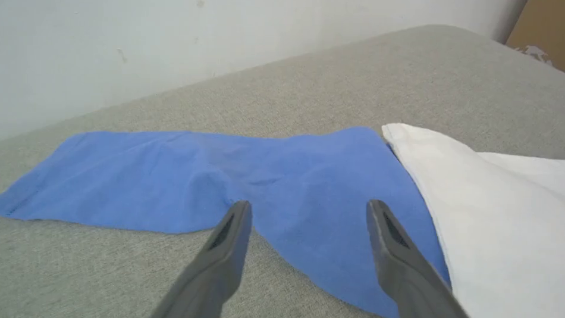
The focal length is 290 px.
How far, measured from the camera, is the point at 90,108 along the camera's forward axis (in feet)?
1.540

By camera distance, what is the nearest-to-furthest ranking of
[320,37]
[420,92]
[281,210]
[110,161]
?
[281,210] → [110,161] → [420,92] → [320,37]

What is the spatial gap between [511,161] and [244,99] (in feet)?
0.880

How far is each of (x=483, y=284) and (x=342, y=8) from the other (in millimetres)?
539

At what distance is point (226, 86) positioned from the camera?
0.350 meters

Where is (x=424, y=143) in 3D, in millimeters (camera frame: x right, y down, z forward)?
(110, -12, 215)

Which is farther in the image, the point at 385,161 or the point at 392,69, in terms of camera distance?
the point at 392,69

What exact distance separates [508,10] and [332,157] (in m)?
0.984

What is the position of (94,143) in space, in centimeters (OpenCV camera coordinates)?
(-16.4, -1.3, 27.4)

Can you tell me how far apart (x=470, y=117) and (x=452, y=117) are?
20mm

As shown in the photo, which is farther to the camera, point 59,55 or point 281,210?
point 59,55

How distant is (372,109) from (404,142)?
0.286ft

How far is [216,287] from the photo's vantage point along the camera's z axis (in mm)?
74

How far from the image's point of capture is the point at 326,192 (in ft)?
0.644

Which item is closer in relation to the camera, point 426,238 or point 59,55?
point 426,238

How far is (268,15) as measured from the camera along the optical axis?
0.495 metres

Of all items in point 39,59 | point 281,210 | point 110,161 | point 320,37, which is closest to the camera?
point 281,210

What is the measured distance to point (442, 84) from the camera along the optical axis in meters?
0.335

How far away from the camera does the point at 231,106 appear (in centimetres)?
31.3

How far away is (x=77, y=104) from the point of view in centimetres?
45.8

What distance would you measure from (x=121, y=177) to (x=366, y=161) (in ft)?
0.610

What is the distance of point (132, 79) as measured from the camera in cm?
47.1

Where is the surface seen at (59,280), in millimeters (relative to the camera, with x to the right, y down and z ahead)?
(-132, 72, 184)
